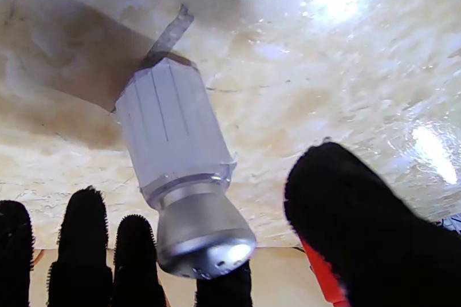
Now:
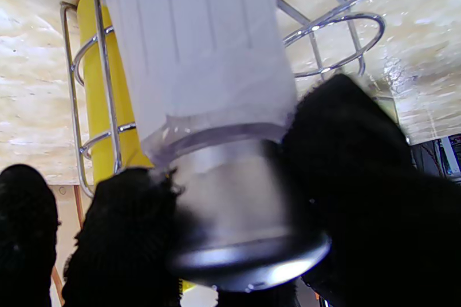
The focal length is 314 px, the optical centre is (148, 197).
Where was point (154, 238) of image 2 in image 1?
moved
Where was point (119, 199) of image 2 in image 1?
moved
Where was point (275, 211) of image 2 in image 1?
moved
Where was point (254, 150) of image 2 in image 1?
moved
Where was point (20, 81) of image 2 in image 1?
[294, 58]
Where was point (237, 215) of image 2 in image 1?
moved
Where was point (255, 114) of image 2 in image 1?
moved
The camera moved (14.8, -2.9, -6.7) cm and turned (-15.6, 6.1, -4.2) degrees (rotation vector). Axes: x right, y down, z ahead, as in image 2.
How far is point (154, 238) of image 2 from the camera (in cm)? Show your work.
Same point in image 1: it moved, so can't triangulate
Depth by eye ~ 7.8 cm
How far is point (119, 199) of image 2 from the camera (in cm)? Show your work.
Same point in image 1: it moved, so can't triangulate
Depth by eye ~ 7.8 cm
